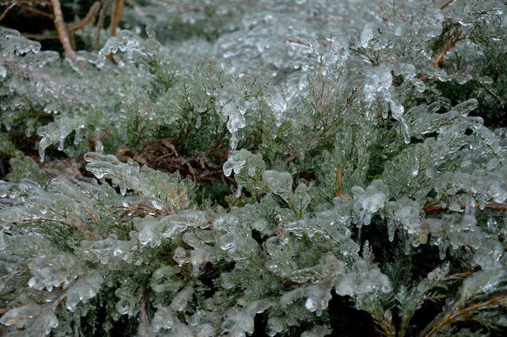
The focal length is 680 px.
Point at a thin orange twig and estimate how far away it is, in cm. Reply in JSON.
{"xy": [461, 206], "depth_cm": 68.2}
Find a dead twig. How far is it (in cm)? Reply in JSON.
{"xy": [37, 11], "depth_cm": 118.6}
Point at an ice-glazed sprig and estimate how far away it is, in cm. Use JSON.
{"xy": [141, 179], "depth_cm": 72.3}
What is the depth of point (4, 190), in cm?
71.3
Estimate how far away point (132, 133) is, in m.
0.87
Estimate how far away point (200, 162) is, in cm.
83.3
